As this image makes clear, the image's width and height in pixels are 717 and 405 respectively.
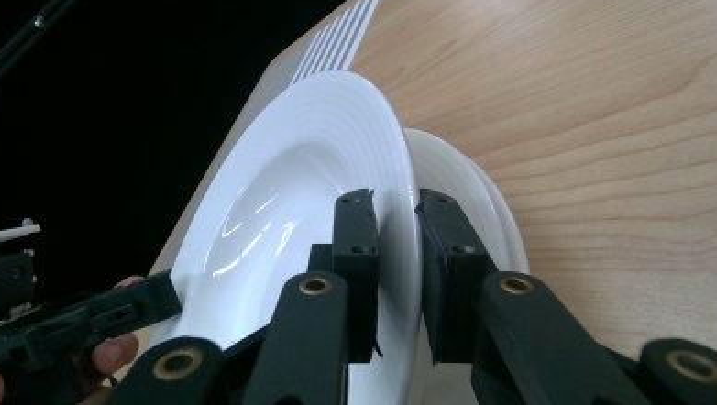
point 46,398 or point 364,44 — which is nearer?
point 46,398

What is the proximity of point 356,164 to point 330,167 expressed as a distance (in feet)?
0.122

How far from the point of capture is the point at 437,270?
77 millimetres

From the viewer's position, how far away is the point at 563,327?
0.193 feet

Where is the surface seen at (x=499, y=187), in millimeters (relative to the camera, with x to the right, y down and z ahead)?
(65, -7, 183)

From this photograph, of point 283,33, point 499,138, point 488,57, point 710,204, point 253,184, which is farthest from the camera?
point 283,33

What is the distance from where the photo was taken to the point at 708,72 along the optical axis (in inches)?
5.53

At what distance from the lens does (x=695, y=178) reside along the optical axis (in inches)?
4.95

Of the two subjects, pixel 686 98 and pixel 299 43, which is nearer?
pixel 686 98

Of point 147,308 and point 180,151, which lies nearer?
point 147,308

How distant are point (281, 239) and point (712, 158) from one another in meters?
0.181

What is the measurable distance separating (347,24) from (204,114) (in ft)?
2.823

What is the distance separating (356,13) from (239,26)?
91.6 cm

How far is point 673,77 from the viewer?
149mm

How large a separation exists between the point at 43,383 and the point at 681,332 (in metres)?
0.273

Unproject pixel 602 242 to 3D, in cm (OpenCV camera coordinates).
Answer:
(8.4, 1.4, 13.6)

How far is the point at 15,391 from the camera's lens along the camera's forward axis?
0.200 m

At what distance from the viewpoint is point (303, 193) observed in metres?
0.202

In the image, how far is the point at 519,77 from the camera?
0.212 metres

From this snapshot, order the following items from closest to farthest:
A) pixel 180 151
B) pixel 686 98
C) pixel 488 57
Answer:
pixel 686 98, pixel 488 57, pixel 180 151

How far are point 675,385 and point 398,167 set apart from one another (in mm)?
65

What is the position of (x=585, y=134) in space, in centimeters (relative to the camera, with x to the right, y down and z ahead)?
(9.4, -2.8, 16.4)

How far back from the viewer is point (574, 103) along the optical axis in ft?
0.579
